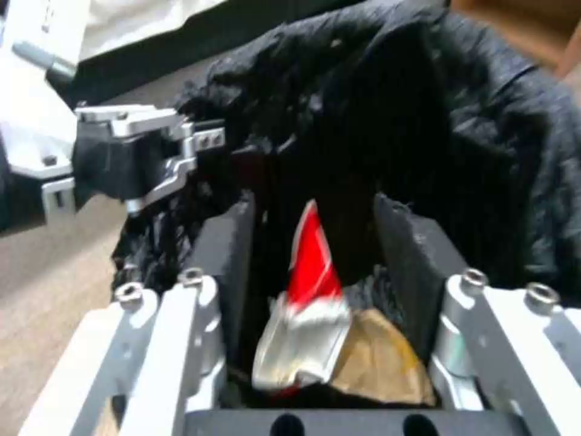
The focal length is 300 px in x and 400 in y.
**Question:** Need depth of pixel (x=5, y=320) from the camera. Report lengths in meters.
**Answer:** It's roughly 0.553 meters from the lens.

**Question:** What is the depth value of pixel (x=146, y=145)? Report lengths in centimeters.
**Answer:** 18.1 centimeters.

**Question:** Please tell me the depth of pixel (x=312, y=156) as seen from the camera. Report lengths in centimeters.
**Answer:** 27.1 centimeters, roughly.

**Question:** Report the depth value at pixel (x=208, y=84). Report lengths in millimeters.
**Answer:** Looks like 231 millimeters.

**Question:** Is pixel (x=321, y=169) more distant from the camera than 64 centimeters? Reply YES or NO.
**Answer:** NO

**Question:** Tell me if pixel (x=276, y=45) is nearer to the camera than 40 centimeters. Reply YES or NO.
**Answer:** YES

